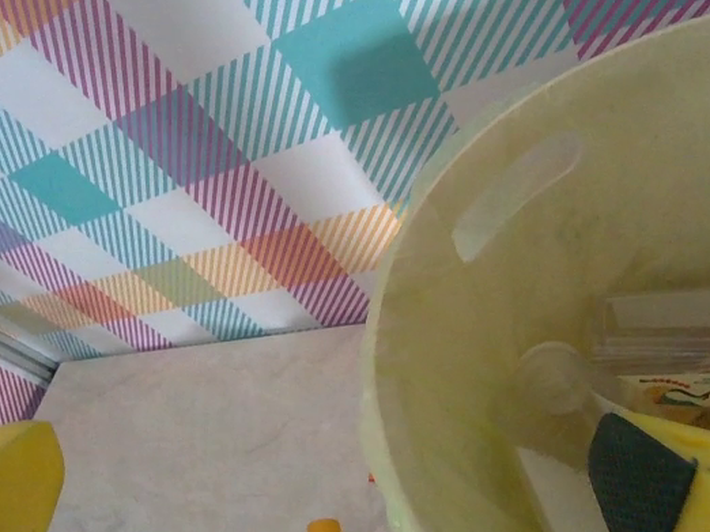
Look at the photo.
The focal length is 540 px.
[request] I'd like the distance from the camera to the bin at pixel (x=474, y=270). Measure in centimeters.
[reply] ~28.2cm
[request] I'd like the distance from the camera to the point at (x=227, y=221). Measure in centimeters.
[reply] ~52.8cm
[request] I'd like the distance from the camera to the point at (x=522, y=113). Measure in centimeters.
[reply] ~25.7cm
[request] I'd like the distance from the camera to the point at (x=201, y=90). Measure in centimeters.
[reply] ~39.8cm
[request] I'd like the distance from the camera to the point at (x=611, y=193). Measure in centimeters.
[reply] ~30.0cm
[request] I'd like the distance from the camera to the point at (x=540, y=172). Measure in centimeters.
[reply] ~28.1cm
